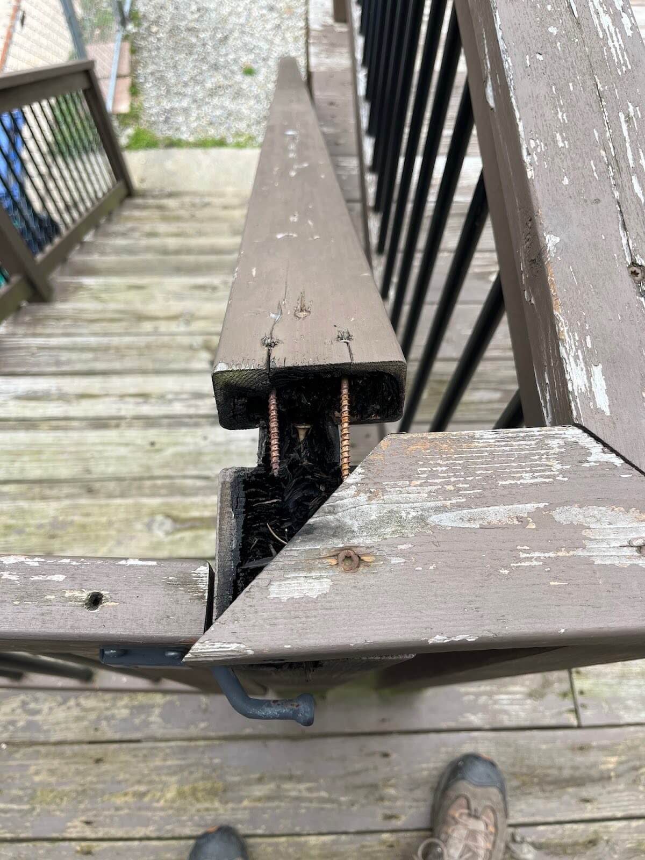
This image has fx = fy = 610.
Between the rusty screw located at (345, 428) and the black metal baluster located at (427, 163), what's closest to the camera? the rusty screw
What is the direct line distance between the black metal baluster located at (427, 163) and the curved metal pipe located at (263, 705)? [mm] 469 millimetres
